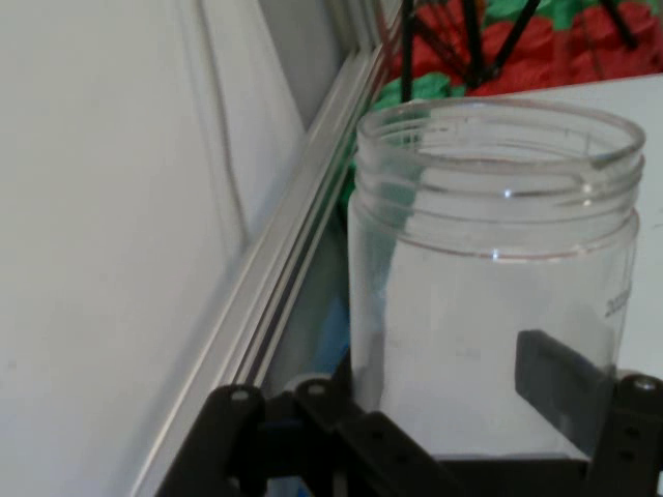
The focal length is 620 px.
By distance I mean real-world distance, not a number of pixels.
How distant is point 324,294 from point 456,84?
0.399 metres

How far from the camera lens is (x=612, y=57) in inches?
36.37

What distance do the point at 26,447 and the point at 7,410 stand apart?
3.6cm

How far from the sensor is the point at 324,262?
95.1 cm

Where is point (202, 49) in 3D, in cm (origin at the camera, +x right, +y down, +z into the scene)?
(-14.8, -23.0, 72.4)

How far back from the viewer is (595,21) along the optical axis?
1.009m

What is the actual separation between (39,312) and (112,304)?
0.079 meters

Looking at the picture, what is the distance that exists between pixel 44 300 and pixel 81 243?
2.43 inches

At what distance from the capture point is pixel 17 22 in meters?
0.493

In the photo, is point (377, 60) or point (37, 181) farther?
point (377, 60)

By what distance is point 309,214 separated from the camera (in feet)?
2.566

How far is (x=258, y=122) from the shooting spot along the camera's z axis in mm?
834

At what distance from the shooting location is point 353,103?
97.7cm

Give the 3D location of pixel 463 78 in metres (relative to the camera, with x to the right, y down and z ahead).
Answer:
(0.199, -0.259, 0.950)

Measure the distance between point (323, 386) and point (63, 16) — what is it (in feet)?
1.678

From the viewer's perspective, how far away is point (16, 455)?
0.475 meters

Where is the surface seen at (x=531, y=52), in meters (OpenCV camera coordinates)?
(0.321, -0.316, 1.011)

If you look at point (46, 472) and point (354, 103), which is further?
point (354, 103)

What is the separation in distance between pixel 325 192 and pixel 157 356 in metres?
0.324

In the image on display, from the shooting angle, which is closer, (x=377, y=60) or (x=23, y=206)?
(x=23, y=206)

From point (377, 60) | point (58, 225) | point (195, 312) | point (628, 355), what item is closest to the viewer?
point (628, 355)

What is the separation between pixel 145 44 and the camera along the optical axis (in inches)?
24.96

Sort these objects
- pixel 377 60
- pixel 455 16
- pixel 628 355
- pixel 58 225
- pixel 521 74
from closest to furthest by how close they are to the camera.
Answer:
pixel 628 355
pixel 58 225
pixel 521 74
pixel 377 60
pixel 455 16
